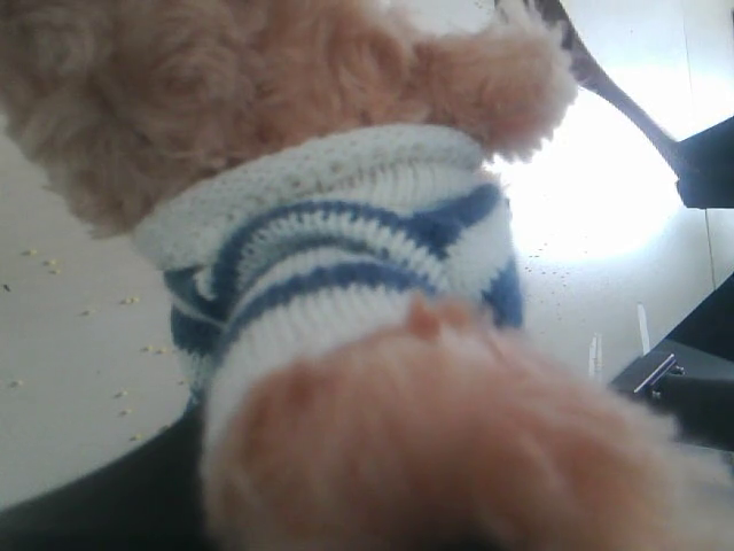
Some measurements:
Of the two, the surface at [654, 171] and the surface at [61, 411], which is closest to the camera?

The surface at [61, 411] is the nearer one.

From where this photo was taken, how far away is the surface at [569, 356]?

Roughly 0.458m from the viewpoint.

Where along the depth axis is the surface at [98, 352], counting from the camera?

0.201m or so.

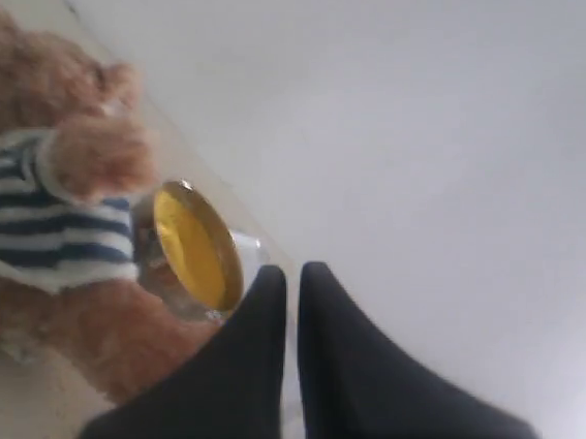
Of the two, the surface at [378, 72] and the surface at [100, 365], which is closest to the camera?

The surface at [100, 365] is the nearer one.

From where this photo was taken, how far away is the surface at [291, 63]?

Roughly 0.649m from the viewpoint.

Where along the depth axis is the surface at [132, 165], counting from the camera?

0.242m or so.

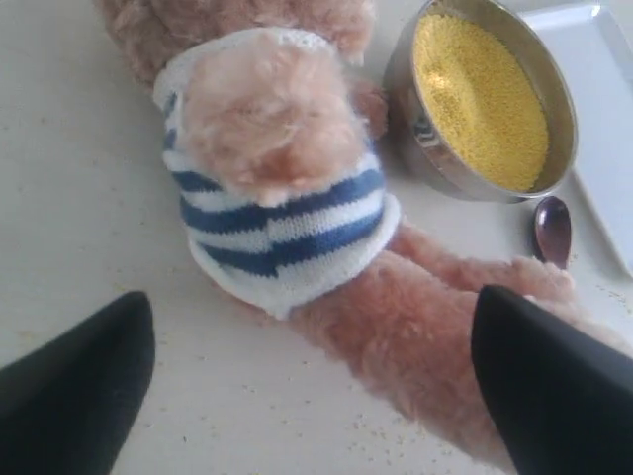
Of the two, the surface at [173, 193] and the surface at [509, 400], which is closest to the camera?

The surface at [509, 400] is the nearer one.

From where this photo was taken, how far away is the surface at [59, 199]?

Roughly 0.232m from the viewpoint.

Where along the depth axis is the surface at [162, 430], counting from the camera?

0.225m or so.

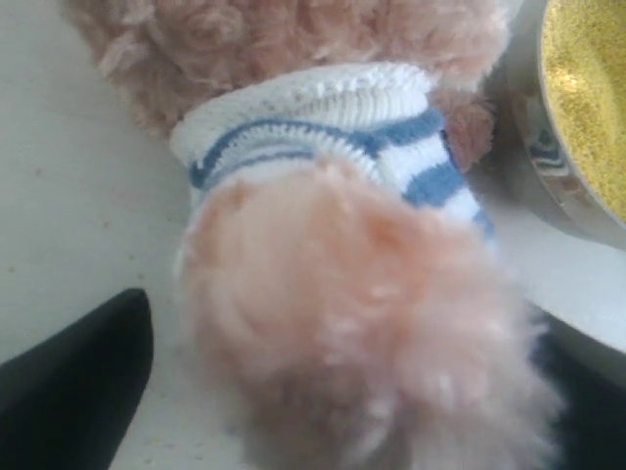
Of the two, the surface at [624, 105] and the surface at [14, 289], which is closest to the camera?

The surface at [14, 289] is the nearer one.

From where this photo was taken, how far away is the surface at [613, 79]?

Roughly 0.237m from the viewpoint.

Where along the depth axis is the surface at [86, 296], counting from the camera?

0.179m or so.

